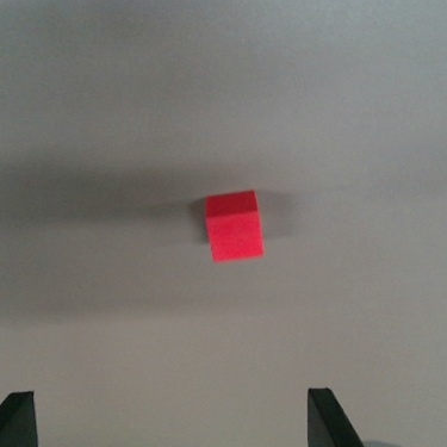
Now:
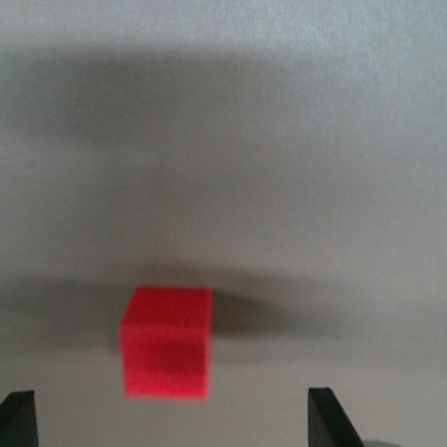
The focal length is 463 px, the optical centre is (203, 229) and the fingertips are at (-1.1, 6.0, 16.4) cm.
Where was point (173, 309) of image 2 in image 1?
[235, 204]
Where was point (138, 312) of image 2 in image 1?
[214, 210]
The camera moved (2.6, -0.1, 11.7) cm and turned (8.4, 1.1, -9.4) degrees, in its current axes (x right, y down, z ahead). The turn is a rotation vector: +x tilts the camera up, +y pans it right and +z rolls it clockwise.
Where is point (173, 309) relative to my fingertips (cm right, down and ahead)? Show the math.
Same point in image 1: (235, 204)
Lens distortion: small
With the camera's turn undone = (235, 204) rotated by (-8.4, -1.1, 9.4) degrees = (224, 277)
Shift in x = 224 − 173 = 51 px
Pixels from centre = 224 − 203 = 21 px
Depth = (focal length × move right − pixels from centre × move ahead) ÷ shift = (463 × 2.6 − 21 × 11.7) ÷ 51 = (1203.8 − 245.7) ÷ 51 = 958.1 ÷ 51 = 18.8 cm
Right of the camera = (x − centre x) × depth ÷ focal length = (173 − 203) × 18.8 ÷ 463 = -1.2 cm
Down from the camera = (y − centre y) × depth ÷ focal length = (309 − 229) × 18.8 ÷ 463 = 3.2 cm
Offset = (right, down, depth) − fingertips = (-1.2, 3.2, 18.8) − (-1.1, 6.0, 16.4) = (-0.1, -2.8, 2.4) cm
Would the fingertips close on that exact spot? no
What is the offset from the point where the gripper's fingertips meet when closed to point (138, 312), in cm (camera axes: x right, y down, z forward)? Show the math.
Same point in image 1: (214, 210)
Lens distortion: small
With the camera's turn undone = (214, 210) rotated by (-8.4, -1.1, 9.4) degrees = (203, 279)
Shift in x = 203 − 138 = 65 px
Pixels from centre = 203 − 203 = 0 px
Depth = (focal length × move right − pixels from centre × move ahead) ÷ shift = (463 × 2.6 − 0 × 11.7) ÷ 65 = (1203.8 − 0) ÷ 65 = 1203.8 ÷ 65 = 18.5 cm
Right of the camera = (x − centre x) × depth ÷ focal length = (138 − 203) × 18.5 ÷ 463 = -2.6 cm
Down from the camera = (y − centre y) × depth ÷ focal length = (312 − 229) × 18.5 ÷ 463 = 3.3 cm
Offset = (right, down, depth) − fingertips = (-2.6, 3.3, 18.5) − (-1.1, 6.0, 16.4) = (-1.5, -2.7, 2.1) cm
Would the fingertips close on that exact spot? no
